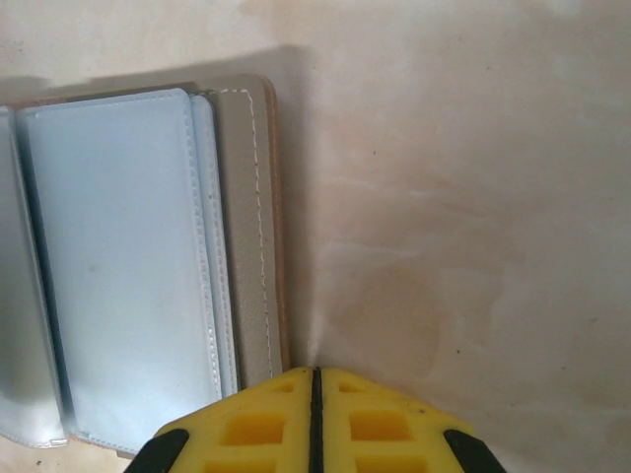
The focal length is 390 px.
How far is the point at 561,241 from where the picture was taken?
0.233ft

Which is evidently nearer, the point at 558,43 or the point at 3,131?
the point at 558,43

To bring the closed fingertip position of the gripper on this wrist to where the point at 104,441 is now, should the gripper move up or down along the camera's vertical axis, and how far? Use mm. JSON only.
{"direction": "down", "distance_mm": 22}

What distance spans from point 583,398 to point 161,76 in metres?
0.115

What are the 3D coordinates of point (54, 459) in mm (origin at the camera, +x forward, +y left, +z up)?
(132, 90, -76)

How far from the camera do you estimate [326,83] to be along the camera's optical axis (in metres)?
0.080

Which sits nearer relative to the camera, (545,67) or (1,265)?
(545,67)

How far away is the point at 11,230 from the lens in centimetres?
10.1

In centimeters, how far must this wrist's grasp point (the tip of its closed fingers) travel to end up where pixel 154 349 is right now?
4.1

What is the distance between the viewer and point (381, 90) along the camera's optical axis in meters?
0.077

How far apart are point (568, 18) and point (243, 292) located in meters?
0.079

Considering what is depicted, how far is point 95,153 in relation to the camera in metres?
0.090

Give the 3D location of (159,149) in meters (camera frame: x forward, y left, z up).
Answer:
(0.084, 0.034, 0.020)

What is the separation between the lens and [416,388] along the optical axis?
8.5 cm

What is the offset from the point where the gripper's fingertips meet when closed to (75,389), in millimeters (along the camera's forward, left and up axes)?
(15, 68, -7)

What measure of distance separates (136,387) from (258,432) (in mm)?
46

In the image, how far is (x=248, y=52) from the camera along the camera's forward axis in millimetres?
84

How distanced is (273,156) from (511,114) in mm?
47

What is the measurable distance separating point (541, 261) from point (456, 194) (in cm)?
2.0

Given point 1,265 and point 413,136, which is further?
point 1,265

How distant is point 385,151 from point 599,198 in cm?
3.9

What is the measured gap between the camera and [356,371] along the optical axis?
8.9 centimetres

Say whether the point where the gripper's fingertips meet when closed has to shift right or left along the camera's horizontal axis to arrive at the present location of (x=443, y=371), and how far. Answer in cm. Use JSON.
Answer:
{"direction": "right", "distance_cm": 2.7}

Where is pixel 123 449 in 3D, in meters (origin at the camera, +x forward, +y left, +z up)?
(0.109, 0.054, -0.059)

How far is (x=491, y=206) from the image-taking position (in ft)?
0.242
